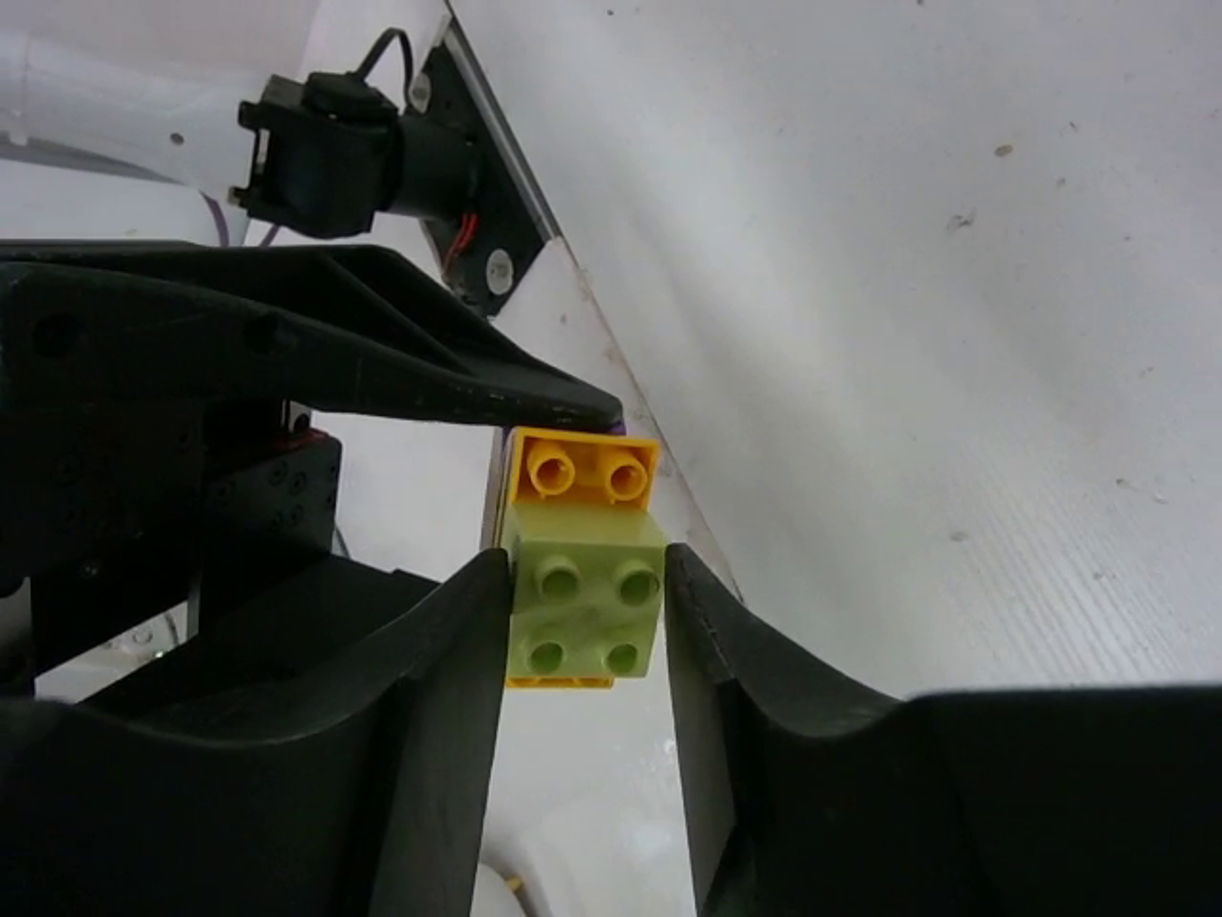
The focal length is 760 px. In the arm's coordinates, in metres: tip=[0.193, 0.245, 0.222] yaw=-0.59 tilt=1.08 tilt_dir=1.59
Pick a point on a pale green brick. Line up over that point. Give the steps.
Pale green brick: at (585, 606)
Going straight down, the gripper lands at: (588, 561)
Error right in the image ≈ 0.003 m
Error up in the image ≈ -0.008 m
Image right, in the arm's axes = (cos(yaw), sin(yaw)) = (cos(-0.59), sin(-0.59)) = (0.831, -0.556)
Image up, in the arm's axes = (-sin(yaw), cos(yaw)) = (0.556, 0.831)
Move = error right × image right + error up × image up = 0.003 × (0.831, -0.556) + (-0.008) × (0.556, 0.831) = (-0.002, -0.008) m
Goal = tip + move = (0.193, 0.245) + (-0.002, -0.008) = (0.191, 0.237) m
Distance to move = √((-0.002)² + (-0.008)²) = 0.008 m
Lined up to begin with (within 0.02 m)? 0.008 < 0.02, so yes
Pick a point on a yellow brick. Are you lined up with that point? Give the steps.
Yellow brick: at (581, 467)
Going straight down, the gripper lands at: (588, 561)
Error right in the image ≈ -0.015 m
Error up in the image ≈ 0.017 m
Image right, in the arm's axes = (cos(yaw), sin(yaw)) = (cos(-0.59), sin(-0.59)) = (0.831, -0.556)
Image up, in the arm's axes = (-sin(yaw), cos(yaw)) = (0.556, 0.831)
Move = error right × image right + error up × image up = -0.015 × (0.831, -0.556) + 0.017 × (0.556, 0.831) = (-0.003, 0.022) m
Goal = tip + move = (0.193, 0.245) + (-0.003, 0.022) = (0.190, 0.267) m
Distance to move = √((-0.003)² + 0.022²) = 0.022 m
Lined up (within 0.02 m)? 0.022 ≥ 0.02, so no
